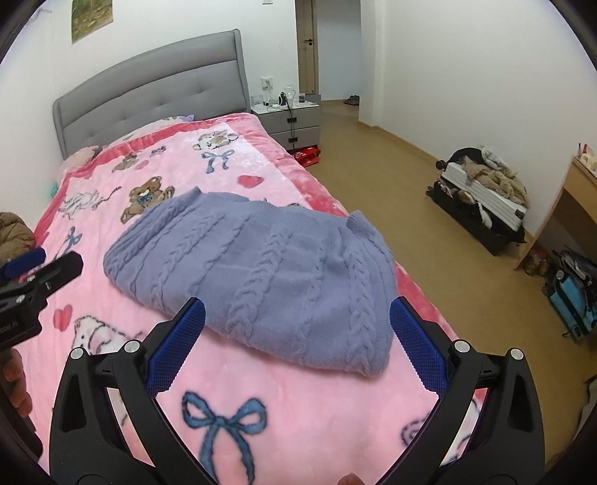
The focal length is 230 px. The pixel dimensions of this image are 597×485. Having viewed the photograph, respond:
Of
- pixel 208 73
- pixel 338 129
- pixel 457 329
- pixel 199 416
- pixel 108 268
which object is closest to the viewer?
pixel 199 416

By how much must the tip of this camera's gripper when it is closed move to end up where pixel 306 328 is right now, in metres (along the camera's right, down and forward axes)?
(0.008, 0.077, 0.136)

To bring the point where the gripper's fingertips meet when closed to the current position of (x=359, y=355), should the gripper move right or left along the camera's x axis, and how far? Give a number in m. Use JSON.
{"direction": "right", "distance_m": 0.072}

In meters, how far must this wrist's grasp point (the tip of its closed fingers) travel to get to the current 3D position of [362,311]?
0.178

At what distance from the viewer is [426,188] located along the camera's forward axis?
4.753 ft

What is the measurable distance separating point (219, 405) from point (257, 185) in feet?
1.734

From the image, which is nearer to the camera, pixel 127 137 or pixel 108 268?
pixel 108 268

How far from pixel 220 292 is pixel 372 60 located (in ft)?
8.389

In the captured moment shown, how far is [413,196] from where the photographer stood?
1.389 meters

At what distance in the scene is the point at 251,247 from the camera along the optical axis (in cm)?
37.0

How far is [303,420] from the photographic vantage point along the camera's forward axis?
21.6cm

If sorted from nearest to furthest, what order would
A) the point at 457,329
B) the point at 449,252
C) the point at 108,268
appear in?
the point at 108,268 → the point at 457,329 → the point at 449,252

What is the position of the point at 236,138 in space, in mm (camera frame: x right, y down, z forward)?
(-272, -426, 915)

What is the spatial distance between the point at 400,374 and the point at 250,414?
8.05 inches

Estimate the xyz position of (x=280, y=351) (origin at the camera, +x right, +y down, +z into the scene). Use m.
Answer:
(-0.022, 0.145, 0.261)

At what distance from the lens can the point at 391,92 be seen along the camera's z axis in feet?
6.133

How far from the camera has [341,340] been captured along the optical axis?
0.255m

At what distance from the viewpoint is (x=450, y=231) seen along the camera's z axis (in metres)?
1.126

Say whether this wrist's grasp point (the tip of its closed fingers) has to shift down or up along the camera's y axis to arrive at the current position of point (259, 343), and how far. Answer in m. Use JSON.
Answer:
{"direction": "down", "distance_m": 0.099}

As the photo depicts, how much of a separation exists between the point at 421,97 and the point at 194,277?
86.89 inches

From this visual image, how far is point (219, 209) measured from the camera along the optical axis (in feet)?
1.452

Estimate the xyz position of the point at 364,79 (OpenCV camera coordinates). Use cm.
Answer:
(72.8, -172.2, 203.2)

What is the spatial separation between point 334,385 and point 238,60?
183.0 cm

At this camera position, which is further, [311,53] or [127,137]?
[311,53]

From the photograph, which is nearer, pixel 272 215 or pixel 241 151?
pixel 272 215

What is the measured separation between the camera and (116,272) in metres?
0.345

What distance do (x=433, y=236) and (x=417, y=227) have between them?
0.354 feet
